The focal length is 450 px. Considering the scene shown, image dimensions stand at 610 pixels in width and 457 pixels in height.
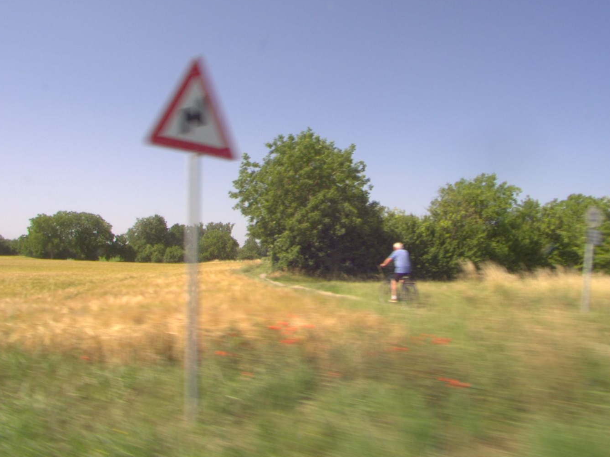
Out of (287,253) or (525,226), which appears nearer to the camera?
(287,253)

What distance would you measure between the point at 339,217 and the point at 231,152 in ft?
94.5

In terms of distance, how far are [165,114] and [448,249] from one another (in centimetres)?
3541

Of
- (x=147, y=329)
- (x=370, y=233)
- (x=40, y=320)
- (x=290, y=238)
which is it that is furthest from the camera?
(x=370, y=233)

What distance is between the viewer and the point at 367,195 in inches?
1307

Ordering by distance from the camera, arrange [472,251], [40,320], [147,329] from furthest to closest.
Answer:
[472,251] > [40,320] > [147,329]

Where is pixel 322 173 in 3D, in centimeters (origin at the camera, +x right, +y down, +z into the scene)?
(124, -364, 3094)

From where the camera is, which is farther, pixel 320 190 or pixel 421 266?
pixel 421 266

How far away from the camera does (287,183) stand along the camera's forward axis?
30310 millimetres

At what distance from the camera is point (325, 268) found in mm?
31733

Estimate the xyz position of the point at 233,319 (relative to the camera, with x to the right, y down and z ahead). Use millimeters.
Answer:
(-810, 1000, 5046)

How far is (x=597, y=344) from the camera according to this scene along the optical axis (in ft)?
25.5

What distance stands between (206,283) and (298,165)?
16.7 metres

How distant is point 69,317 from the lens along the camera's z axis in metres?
6.66

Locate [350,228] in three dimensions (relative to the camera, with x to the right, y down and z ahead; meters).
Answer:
(3.21, 0.05, 31.56)

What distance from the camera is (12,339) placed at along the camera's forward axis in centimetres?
643

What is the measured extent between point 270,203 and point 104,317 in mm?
25162

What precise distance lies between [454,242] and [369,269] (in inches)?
358

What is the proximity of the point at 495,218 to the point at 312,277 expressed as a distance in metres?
18.7

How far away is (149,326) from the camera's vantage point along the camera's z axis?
5541 mm

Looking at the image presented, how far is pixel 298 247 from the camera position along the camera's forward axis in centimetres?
2986

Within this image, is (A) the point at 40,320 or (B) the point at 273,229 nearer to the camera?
(A) the point at 40,320

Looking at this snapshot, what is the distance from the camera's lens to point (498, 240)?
39.0m
